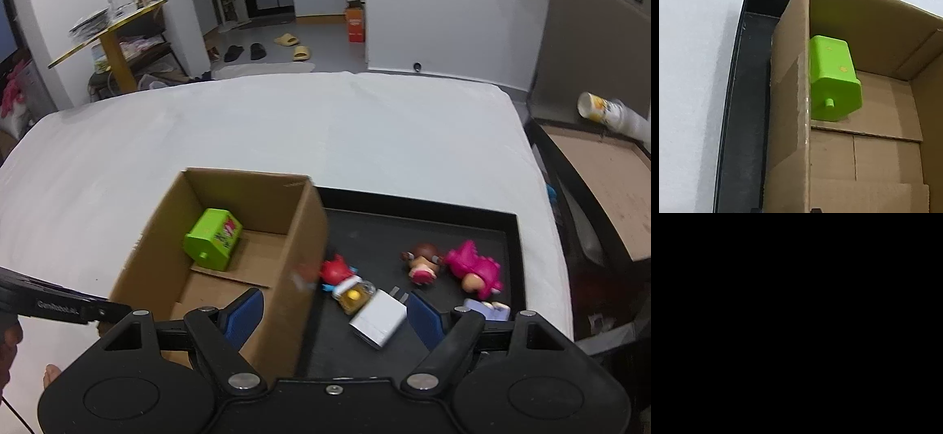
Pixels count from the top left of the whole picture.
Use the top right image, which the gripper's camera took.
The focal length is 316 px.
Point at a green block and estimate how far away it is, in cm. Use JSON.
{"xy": [833, 79], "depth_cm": 22.4}
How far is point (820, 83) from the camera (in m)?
0.23
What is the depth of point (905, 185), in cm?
26.3
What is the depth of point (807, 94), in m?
0.16
